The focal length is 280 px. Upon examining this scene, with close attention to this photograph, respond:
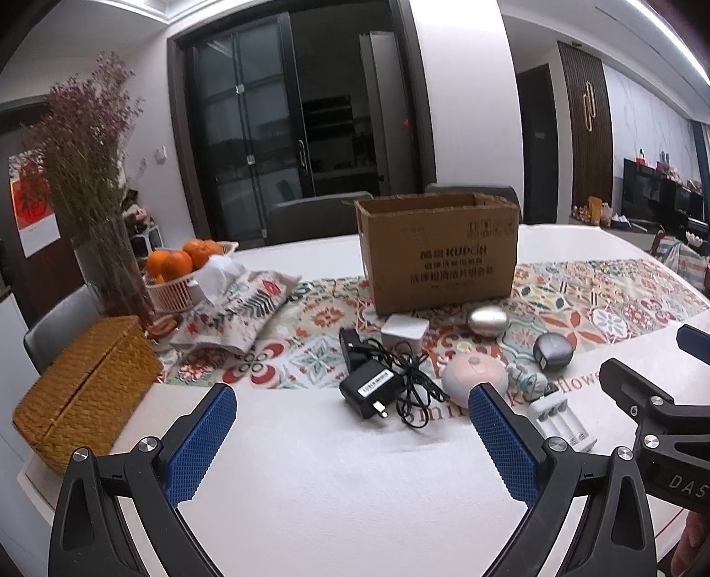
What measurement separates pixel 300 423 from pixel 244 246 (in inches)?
69.00

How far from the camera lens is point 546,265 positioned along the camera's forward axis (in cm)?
50.4

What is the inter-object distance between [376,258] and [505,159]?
5.026ft

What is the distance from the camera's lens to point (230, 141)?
147.7 centimetres

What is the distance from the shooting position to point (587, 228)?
72.4cm

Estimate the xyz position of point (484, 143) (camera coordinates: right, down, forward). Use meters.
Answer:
(0.746, -0.849, 1.352)

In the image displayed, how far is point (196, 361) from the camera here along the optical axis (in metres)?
0.362

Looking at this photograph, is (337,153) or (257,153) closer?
(257,153)

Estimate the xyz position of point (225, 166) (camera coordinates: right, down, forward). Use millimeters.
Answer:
(-821, -792, 1554)

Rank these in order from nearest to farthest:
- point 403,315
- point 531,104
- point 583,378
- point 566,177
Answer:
point 583,378 → point 403,315 → point 566,177 → point 531,104

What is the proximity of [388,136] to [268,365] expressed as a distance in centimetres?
165.0

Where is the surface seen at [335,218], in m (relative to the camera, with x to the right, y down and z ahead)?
(-0.060, -0.219, 0.865)

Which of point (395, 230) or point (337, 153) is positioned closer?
point (395, 230)

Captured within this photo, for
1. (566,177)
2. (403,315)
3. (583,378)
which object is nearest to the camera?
(583,378)

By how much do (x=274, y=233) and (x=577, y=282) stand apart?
849 mm

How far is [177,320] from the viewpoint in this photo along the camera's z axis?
439 mm

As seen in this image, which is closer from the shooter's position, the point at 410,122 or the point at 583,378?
the point at 583,378

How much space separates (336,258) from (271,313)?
0.913ft

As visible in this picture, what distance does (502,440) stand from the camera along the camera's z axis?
0.239 ft

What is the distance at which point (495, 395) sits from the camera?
0.089m

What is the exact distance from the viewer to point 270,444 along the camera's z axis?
0.233m

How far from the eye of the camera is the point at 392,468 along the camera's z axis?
201 millimetres

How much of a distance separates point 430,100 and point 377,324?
4.760 feet
